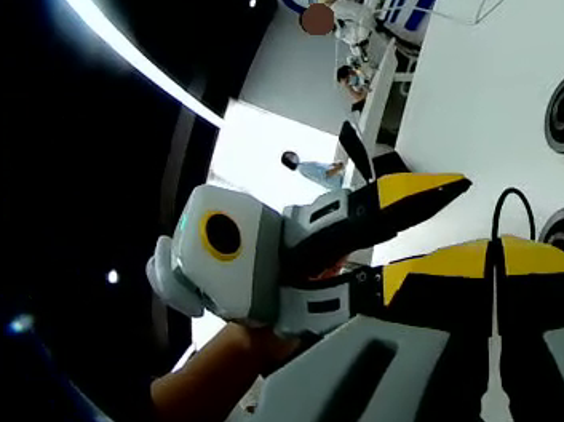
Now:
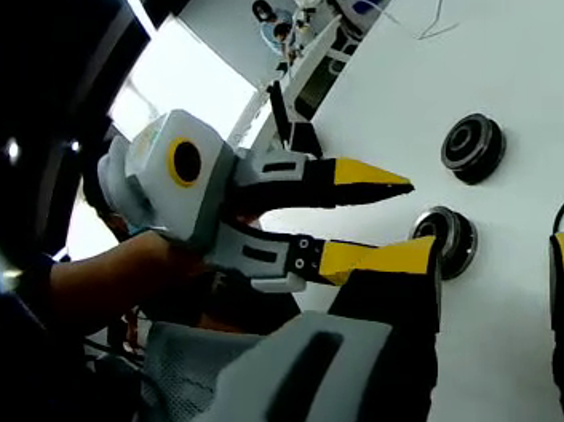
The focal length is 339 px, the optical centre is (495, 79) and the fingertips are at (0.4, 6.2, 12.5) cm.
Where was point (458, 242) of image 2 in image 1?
out of view
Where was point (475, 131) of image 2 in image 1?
out of view
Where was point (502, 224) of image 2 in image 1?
out of view
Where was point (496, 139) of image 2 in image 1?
out of view
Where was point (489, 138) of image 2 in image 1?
out of view
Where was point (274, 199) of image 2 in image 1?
[335, 248]
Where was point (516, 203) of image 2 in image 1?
out of view
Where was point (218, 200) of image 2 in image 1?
[272, 267]
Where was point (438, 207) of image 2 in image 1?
out of view
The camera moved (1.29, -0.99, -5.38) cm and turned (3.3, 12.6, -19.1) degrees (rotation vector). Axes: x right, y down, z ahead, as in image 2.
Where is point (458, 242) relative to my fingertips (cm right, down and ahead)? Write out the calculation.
Match in image 1: out of view, so can't triangulate
Depth by eye ≈ 16.6 cm
Right of the camera ≈ -2.0 cm
Down from the camera ≈ 8.7 cm
From the fingertips = (right, down, depth) - fingertips = (-2.0, 8.7, 16.6) - (0.4, 6.2, 12.5) = (-2.4, 2.5, 4.1) cm
Is that point where the fingertips would close? no
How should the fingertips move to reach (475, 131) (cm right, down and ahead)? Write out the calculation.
Match in image 1: out of view, so can't triangulate
Depth by eye ≈ 21.2 cm
Right of the camera = (x - centre x) × depth / focal length = (475 - 495) × 21.2 / 339 = -1.3 cm
Down from the camera = (y - centre y) × depth / focal length = (131 - 79) × 21.2 / 339 = 3.3 cm
From the fingertips = (right, down, depth) - fingertips = (-1.3, 3.3, 21.2) - (0.4, 6.2, 12.5) = (-1.7, -2.9, 8.7) cm
Is that point where the fingertips would close? no
